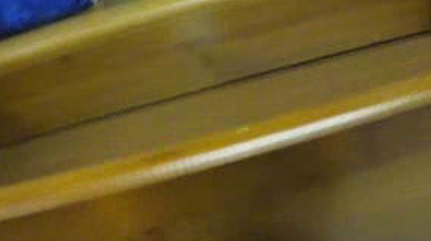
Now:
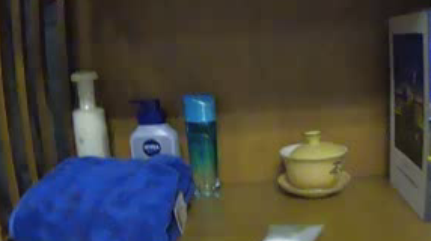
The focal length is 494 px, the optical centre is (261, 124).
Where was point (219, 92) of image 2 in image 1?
out of view
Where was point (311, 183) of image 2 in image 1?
out of view
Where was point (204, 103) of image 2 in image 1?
out of view
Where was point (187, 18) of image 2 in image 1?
out of view
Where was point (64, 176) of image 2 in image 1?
out of view
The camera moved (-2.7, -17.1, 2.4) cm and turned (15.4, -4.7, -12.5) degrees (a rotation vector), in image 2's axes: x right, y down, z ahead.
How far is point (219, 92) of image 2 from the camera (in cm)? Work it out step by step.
Same point in image 1: out of view, so can't triangulate
Depth by eye: about 66.8 cm
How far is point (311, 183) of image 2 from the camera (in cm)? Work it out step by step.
Same point in image 1: out of view, so can't triangulate
Depth by eye: about 58.5 cm
